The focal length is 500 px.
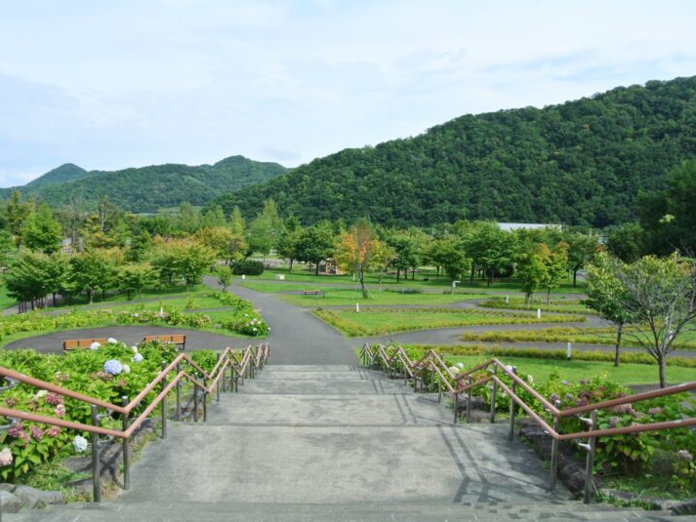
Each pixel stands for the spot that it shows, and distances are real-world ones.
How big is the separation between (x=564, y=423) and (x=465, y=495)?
158cm

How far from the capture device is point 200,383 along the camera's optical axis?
8.04m

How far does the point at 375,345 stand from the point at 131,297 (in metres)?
26.4

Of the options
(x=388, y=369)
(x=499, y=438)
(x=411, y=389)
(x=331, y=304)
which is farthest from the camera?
(x=331, y=304)

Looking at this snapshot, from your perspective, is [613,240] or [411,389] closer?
[411,389]

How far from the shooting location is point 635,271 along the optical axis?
19206 millimetres

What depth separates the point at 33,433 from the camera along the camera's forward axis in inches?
173

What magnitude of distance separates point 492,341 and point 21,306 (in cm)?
3201

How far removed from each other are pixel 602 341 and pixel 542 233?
119 ft

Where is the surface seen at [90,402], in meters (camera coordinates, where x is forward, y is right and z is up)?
(4.14, -2.14, -1.18)

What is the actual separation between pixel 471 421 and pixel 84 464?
212 inches

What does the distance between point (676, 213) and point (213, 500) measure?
51.0 metres

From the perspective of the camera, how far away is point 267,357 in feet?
66.5

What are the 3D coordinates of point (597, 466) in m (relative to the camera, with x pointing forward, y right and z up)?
(4.86, 2.41, -1.98)

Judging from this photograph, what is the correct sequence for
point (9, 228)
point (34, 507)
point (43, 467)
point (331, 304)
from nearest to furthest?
point (34, 507)
point (43, 467)
point (331, 304)
point (9, 228)

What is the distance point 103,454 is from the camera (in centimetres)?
486

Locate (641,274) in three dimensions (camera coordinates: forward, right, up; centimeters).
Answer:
(1855, 1079, -50)

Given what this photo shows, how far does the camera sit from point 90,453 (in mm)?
5099

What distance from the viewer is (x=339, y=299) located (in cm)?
3928

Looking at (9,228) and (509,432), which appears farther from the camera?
(9,228)

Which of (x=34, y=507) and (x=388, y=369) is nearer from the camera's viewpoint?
(x=34, y=507)

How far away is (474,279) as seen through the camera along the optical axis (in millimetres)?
60358

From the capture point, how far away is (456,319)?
3071 centimetres
